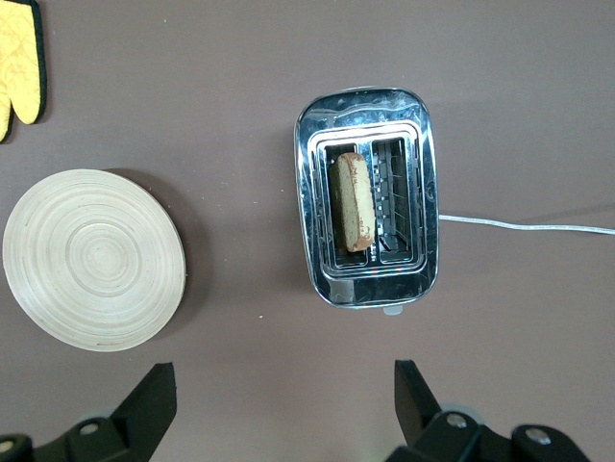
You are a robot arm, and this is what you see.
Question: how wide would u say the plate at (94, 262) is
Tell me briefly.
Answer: Somewhere near 30.7 cm.

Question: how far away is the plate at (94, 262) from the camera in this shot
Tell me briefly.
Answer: 62.4 cm or so.

